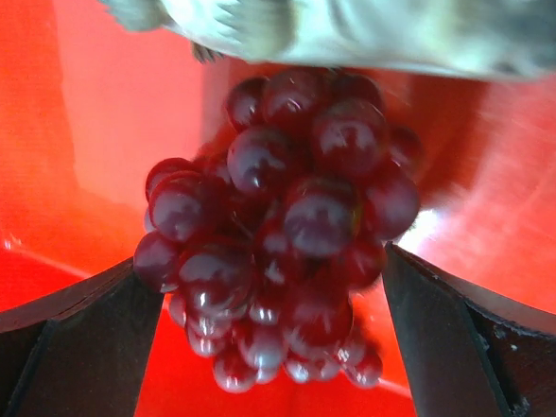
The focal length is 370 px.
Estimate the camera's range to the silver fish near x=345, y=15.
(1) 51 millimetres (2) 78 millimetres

(2) 78 millimetres

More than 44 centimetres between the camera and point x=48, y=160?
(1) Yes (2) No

(2) No

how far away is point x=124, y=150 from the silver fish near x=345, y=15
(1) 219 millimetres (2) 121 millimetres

(2) 121 millimetres

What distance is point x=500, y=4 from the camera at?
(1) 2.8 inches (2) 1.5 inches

(1) 2.8 inches

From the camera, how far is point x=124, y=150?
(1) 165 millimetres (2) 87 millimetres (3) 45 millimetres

(1) 165 millimetres

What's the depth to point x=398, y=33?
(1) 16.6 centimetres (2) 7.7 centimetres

(2) 7.7 centimetres

